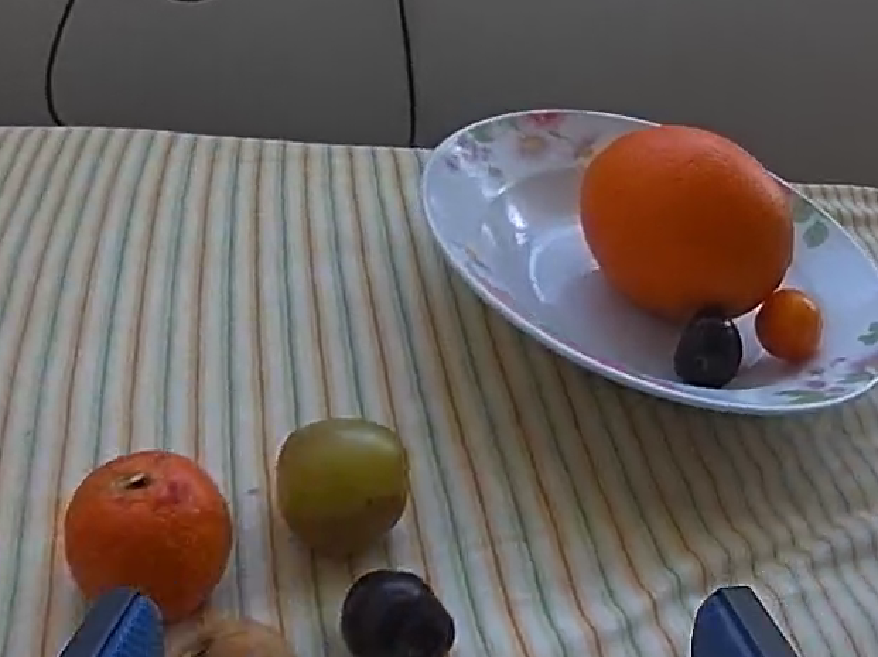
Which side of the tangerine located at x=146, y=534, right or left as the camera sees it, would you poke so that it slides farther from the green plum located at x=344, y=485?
Right
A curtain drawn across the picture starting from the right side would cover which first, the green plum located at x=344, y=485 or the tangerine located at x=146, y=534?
The green plum
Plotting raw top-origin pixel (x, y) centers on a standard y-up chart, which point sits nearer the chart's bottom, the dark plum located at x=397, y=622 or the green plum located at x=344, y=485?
The green plum
